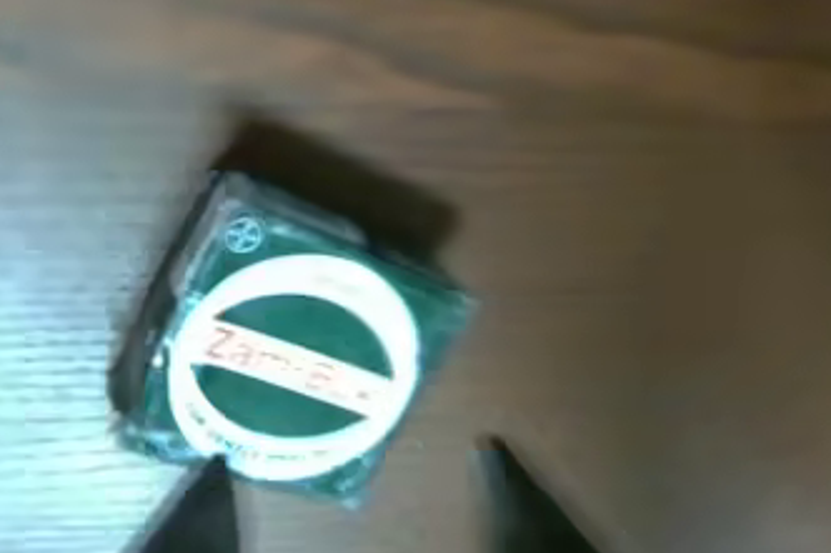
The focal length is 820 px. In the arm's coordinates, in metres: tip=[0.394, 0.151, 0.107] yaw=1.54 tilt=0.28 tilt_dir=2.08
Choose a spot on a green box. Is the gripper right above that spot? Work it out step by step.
Green box: at (299, 329)
Spot straight below the gripper: (245, 275)
Error right in the picture: about 0.011 m
Error up in the picture: about -0.014 m
Picture right, in the arm's axes = (cos(yaw), sin(yaw)) = (cos(1.54), sin(1.54)) = (0.031, 1.000)
Picture up, in the arm's axes = (-sin(yaw), cos(yaw)) = (-1.000, 0.031)
Move = error right * picture right + error up * picture up = 0.011 * (0.031, 1.000) + (-0.014) * (-1.000, 0.031) = (0.014, 0.011) m
New position = tip + move = (0.394, 0.151) + (0.014, 0.011) = (0.408, 0.162) m
Distance to move = sqrt(0.014^2 + 0.011^2) = 0.018 m
Lined up (within 0.02 m)? 0.018 < 0.02, so yes
